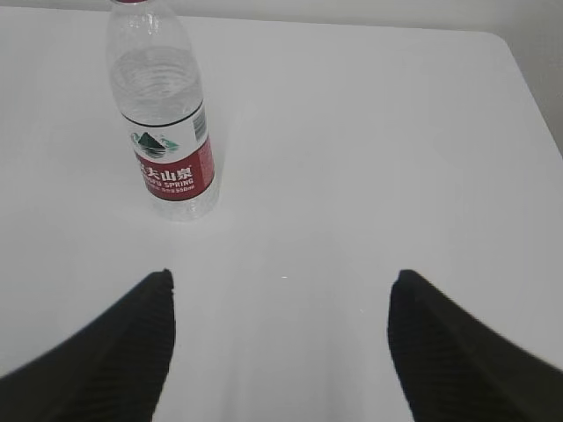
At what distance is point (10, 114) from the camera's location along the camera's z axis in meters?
0.48

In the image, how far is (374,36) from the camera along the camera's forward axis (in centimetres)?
59.8

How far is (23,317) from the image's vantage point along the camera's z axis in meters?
0.34

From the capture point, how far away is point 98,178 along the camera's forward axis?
42.9 cm

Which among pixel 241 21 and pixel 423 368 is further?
pixel 241 21

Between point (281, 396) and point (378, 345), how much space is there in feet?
0.27

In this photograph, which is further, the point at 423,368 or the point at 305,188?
the point at 305,188

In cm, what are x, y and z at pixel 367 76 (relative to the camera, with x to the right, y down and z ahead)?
(10.5, -14.9, 54.3)

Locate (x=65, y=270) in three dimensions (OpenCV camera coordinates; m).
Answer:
(-0.183, 0.063, 0.365)

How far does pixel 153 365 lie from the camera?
9.8 centimetres

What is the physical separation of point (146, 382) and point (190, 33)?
1.859 ft

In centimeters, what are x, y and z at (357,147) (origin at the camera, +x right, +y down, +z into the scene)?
(8.0, -5.2, 46.6)

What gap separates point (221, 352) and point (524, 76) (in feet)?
2.06

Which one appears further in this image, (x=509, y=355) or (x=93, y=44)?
(x=93, y=44)

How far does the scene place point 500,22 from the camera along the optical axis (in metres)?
0.61

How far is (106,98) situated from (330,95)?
10.28 inches

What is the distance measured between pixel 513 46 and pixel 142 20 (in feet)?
1.90

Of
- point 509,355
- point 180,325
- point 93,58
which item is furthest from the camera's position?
point 93,58

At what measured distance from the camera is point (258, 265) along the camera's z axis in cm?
37.4

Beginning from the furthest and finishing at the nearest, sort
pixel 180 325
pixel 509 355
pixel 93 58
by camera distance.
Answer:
pixel 93 58, pixel 180 325, pixel 509 355

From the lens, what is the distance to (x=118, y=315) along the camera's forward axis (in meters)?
0.09

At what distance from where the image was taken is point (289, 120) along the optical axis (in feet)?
1.61

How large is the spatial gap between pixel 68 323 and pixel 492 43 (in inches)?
23.88
